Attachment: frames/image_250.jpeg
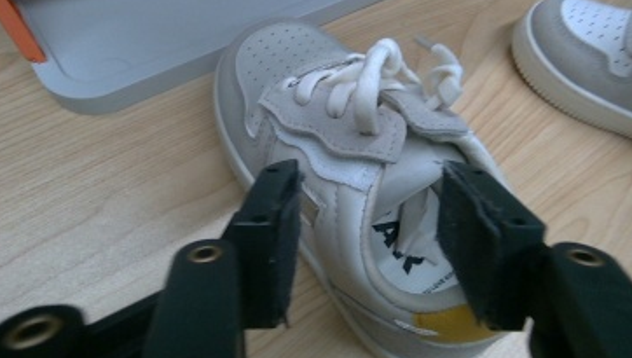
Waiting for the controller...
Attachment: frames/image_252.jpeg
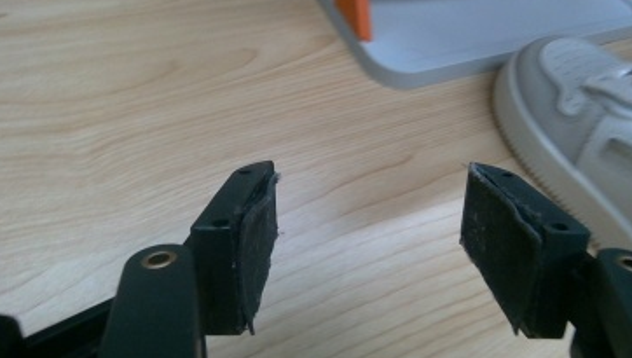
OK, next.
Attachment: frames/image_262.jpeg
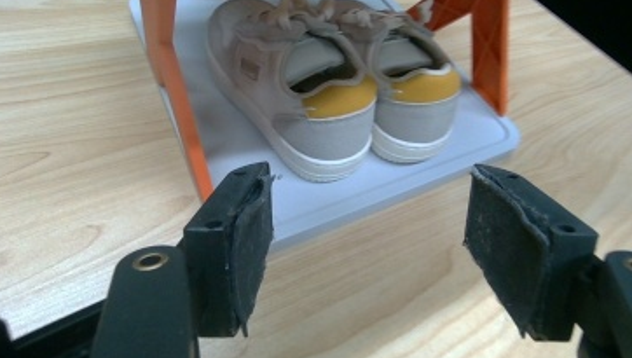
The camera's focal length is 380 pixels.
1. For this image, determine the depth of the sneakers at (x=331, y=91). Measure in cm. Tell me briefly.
It's about 19.7cm away.
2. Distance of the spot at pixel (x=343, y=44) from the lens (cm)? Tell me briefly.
Close to 22.8cm.
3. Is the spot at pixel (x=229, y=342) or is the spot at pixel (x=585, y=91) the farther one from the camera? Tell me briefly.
The spot at pixel (x=585, y=91) is further.
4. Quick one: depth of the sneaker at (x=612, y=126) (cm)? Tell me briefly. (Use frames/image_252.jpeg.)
Roughly 14.8cm.
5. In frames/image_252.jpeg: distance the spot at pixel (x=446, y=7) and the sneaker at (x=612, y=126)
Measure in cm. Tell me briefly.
My estimate is 13.8cm.
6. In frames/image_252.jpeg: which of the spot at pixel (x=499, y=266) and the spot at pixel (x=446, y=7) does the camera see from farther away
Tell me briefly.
The farther one is the spot at pixel (x=446, y=7).
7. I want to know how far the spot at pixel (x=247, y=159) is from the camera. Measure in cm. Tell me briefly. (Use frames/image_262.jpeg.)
It's 24.4cm away.
